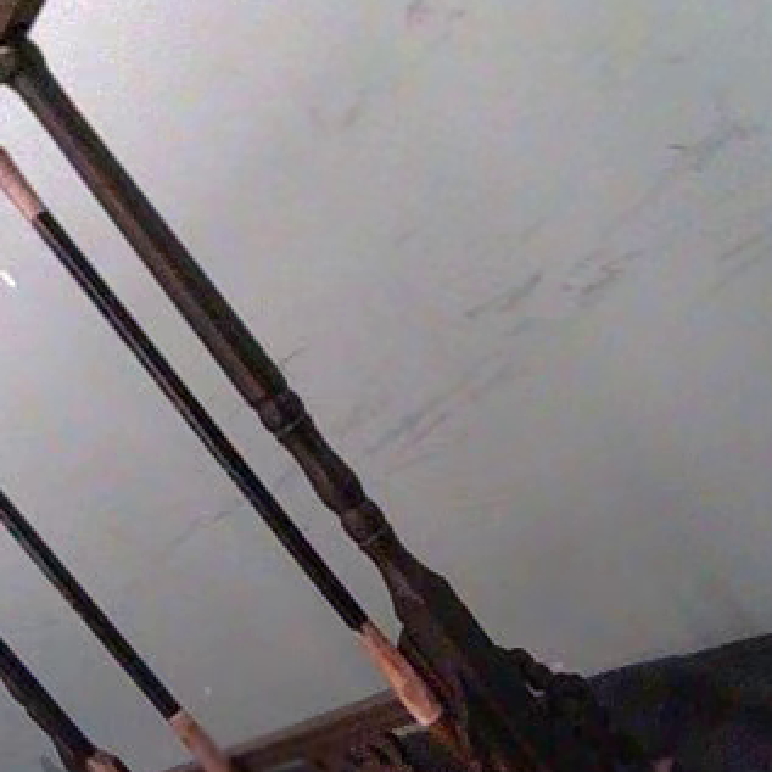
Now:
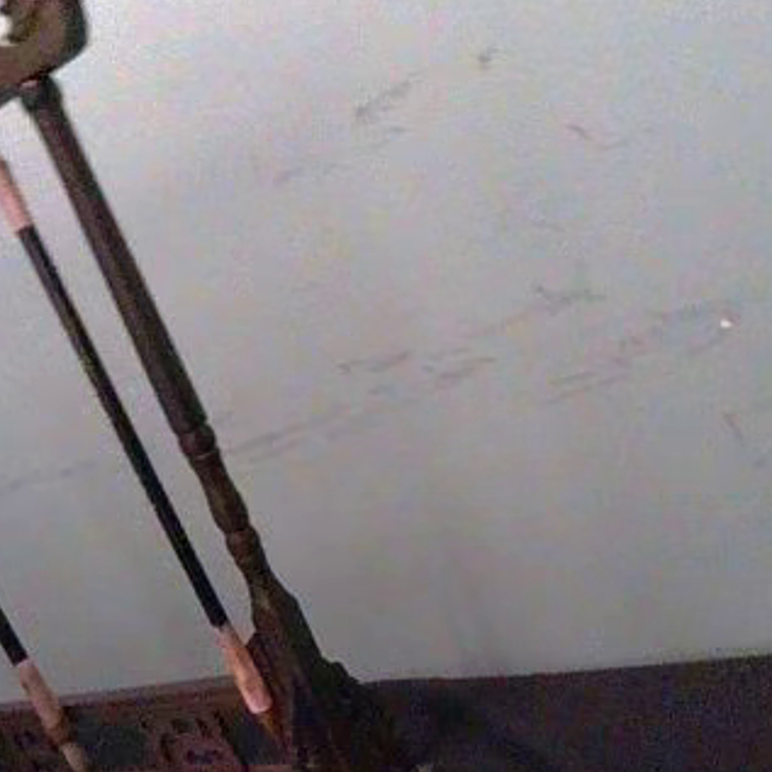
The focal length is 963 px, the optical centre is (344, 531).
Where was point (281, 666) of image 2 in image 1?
[442, 663]
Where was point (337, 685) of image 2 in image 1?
[523, 676]
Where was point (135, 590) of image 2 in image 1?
[317, 626]
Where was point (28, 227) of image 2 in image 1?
[41, 214]
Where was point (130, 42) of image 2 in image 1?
[162, 30]
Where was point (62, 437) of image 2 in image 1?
[207, 478]
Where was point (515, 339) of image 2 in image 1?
[660, 218]
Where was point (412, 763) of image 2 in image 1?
[645, 760]
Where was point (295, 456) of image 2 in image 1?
[444, 434]
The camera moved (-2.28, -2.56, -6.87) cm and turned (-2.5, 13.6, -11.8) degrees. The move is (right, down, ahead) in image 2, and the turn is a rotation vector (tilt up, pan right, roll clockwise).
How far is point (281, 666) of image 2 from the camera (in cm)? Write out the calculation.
In image 1: (442, 663)
Lens distortion: small
Corrected for the turn = (442, 663) rotated by (2.5, -13.6, 11.8) degrees = (189, 615)
Disparity in x = 189 - 281 = -92 px
Pixels from centre = 189 - 344 = -155 px
Depth = (focal length * move right - pixels from centre * move ahead) / disparity = (963 * (-2.28) - (-155) * (-6.87)) / (-92) = (-2195.64 - 1064.85) / (-92) = -3260.49 / (-92) = 35.4 cm
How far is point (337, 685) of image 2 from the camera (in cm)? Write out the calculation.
In image 1: (523, 676)
Lens distortion: small
Corrected for the turn = (523, 676) rotated by (2.5, -13.6, 11.8) degrees = (265, 641)
Disparity in x = 265 - 337 = -72 px
Pixels from centre = 265 - 344 = -79 px
Depth = (focal length * move right - pixels from centre * move ahead) / disparity = (963 * (-2.28) - (-79) * (-6.87)) / (-72) = (-2195.64 - 542.73) / (-72) = -2738.37 / (-72) = 38.0 cm
